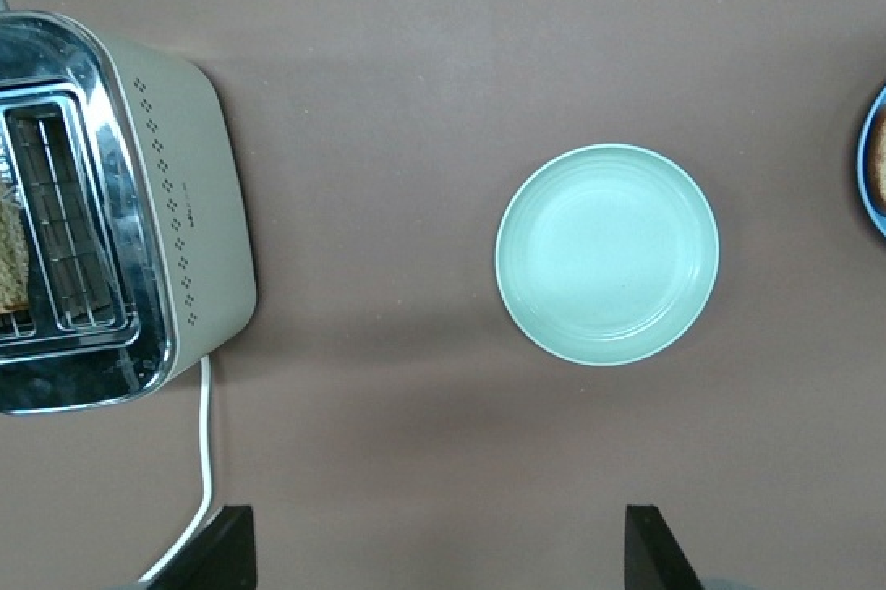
[request] The gripper needs to line up with the toaster at pixel x=99, y=128; what side-to-side move does that take?
A: right: 22.2 cm B: left: 22.2 cm
[reply] B
[request] In the direction the fingers point, how far is the toaster at pixel x=99, y=128 ahead of the jaws?
A: 45.8 cm B: 22.5 cm C: 32.1 cm D: 65.4 cm
[reply] B
